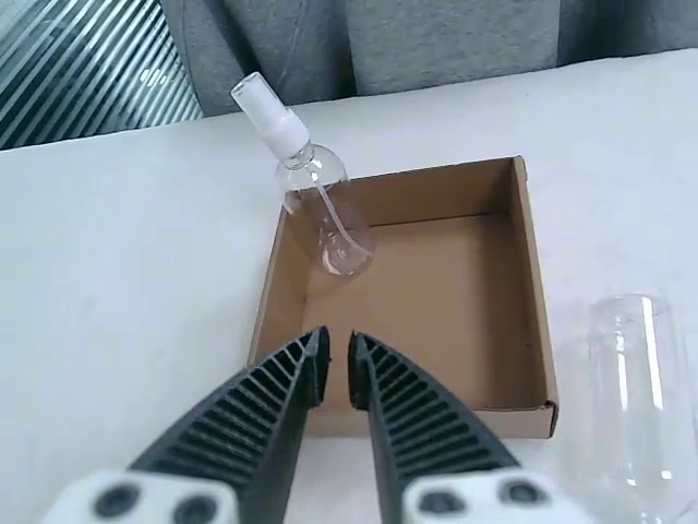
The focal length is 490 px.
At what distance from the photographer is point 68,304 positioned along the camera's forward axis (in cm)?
41.8

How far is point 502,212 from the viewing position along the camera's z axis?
35.2 cm

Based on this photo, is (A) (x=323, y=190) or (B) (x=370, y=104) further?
(B) (x=370, y=104)

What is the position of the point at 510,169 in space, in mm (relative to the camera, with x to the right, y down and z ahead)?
(99, -60, 320)

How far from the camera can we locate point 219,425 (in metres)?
0.092

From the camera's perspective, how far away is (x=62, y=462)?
32.8cm

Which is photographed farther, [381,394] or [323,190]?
[323,190]

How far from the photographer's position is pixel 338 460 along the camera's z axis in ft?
0.894

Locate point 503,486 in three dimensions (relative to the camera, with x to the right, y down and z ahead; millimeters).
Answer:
(23, 35, 77)

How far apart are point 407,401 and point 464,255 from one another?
0.248m

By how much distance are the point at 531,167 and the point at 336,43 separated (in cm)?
25.2

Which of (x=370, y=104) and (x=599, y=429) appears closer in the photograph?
(x=599, y=429)

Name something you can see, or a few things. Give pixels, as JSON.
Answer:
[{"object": "capless clear bottle", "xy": [634, 381]}]

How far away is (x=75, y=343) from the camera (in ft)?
1.281

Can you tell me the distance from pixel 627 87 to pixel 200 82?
1.396 feet

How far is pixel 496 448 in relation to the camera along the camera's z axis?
0.088 m

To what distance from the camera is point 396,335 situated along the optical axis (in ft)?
1.040

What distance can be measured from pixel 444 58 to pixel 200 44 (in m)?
0.254
